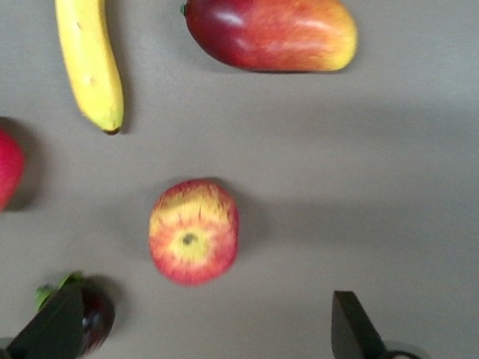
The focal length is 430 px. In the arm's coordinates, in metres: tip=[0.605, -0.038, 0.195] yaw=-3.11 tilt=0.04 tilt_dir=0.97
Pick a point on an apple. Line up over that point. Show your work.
Apple: pixel (194, 231)
Where the gripper would land: (223, 220)
Gap right in the image ≈ -0.020 m
Gap up in the image ≈ -0.007 m
Image right, in the arm's axes = (cos(yaw), sin(yaw)) = (cos(-3.11), sin(-3.11)) = (-1.000, -0.032)
Image up, in the arm's axes = (-sin(yaw), cos(yaw)) = (0.032, -1.000)
Move = gap right × image right + gap up × image up = -0.020 × (-1.000, -0.032) + (-0.007) × (0.032, -1.000) = (0.020, 0.008) m
Goal = tip + move = (0.605, -0.038) + (0.020, 0.008) = (0.625, -0.030) m
Distance to move = √(0.020² + 0.008²) = 0.022 m
Lined up before the move (within 0.02 m)? 0.022 ≥ 0.02, so no
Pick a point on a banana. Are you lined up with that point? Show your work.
Banana: pixel (88, 6)
Where the gripper would land: (223, 220)
Gap right in the image ≈ -0.093 m
Gap up in the image ≈ 0.151 m
Image right, in the arm's axes = (cos(yaw), sin(yaw)) = (cos(-3.11), sin(-3.11)) = (-1.000, -0.032)
Image up, in the arm's axes = (-sin(yaw), cos(yaw)) = (0.032, -1.000)
Move = gap right × image right + gap up × image up = -0.093 × (-1.000, -0.032) + 0.151 × (0.032, -1.000) = (0.098, -0.148) m
Goal = tip + move = (0.605, -0.038) + (0.098, -0.148) = (0.703, -0.186) m
Distance to move = √(0.098² + (-0.148)²) = 0.178 m
Lined up (within 0.02 m)? 0.178 ≥ 0.02, so no
